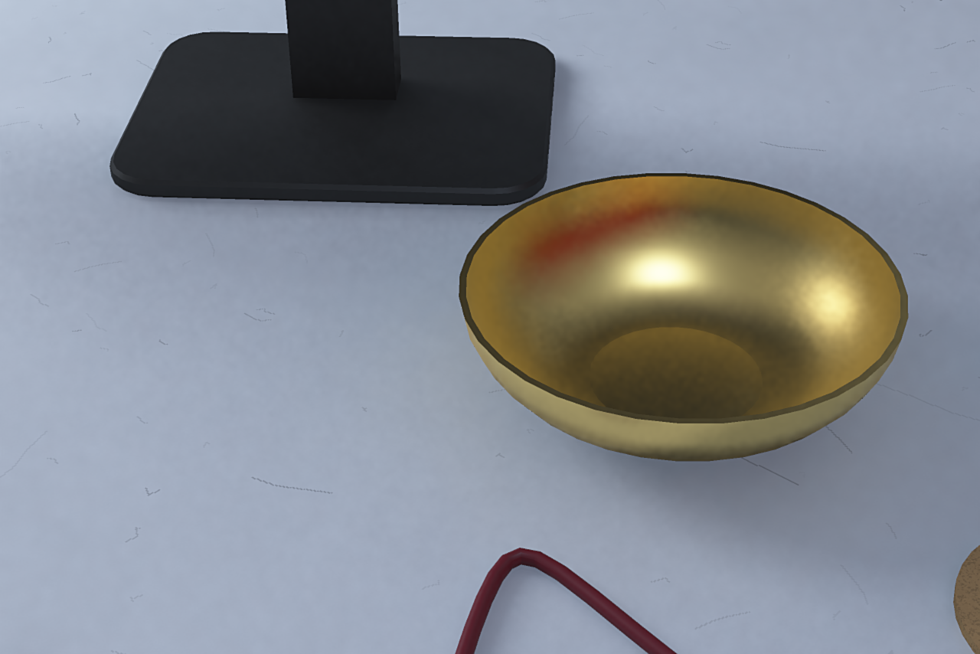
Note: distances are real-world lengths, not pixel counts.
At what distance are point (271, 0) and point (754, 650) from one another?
23.01 inches

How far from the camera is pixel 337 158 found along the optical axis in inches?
34.46

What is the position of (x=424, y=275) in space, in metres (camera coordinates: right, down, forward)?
(-0.030, -0.024, 0.806)

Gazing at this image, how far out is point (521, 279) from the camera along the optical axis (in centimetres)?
75.6

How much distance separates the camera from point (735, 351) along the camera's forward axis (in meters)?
0.749

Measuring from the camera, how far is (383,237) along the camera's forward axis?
32.82 inches

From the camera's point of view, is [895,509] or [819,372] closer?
[895,509]

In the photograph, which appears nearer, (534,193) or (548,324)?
(548,324)

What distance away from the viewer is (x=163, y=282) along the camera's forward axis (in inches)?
31.65

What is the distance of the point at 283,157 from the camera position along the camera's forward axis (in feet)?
2.877

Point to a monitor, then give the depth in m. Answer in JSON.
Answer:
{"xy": [342, 114], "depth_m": 0.913}

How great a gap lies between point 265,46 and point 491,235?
11.59 inches

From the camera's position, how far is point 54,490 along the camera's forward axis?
2.245 ft

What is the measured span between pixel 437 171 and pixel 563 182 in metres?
0.064

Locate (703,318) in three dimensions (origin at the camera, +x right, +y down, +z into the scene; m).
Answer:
(0.094, -0.004, 0.767)

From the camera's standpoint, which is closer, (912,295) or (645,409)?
(645,409)

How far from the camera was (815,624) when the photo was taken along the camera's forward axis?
621mm

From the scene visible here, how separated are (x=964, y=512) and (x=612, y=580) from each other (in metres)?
0.141
